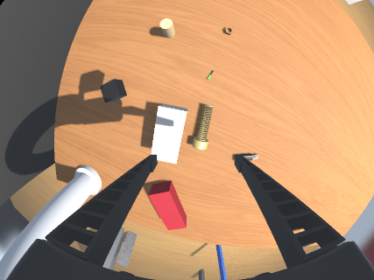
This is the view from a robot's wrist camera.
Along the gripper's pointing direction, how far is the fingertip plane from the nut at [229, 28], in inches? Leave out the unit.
6.6

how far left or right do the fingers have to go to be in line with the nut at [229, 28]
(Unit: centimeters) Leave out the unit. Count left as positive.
-6.8

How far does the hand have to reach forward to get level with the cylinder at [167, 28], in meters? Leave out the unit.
0.121

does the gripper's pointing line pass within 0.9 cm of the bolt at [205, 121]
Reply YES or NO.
NO

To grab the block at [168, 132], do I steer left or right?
left

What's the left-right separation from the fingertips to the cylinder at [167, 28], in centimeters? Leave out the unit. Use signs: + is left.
+4.9

